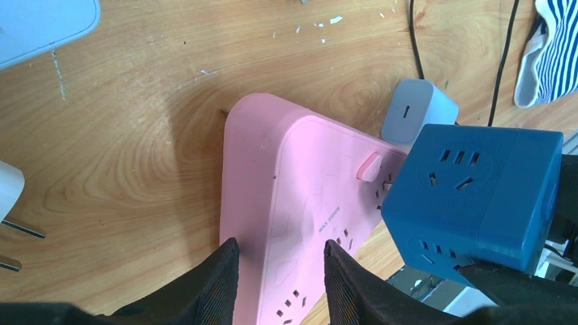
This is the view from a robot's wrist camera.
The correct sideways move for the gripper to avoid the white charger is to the left.
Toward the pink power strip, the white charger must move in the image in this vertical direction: down.
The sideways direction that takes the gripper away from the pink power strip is left.
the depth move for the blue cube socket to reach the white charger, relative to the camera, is farther
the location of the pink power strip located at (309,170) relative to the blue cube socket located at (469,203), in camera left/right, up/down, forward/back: 67 mm to the left, 13 mm up and 7 mm back
